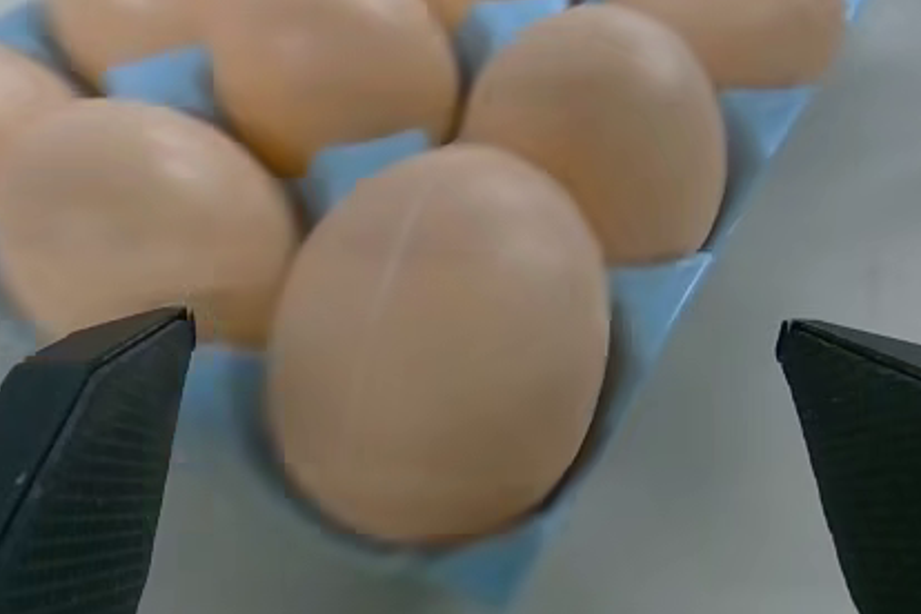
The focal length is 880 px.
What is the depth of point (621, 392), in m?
0.11
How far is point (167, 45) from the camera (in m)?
0.16
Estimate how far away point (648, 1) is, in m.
0.16
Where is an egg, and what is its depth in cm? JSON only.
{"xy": [439, 345], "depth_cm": 9.3}
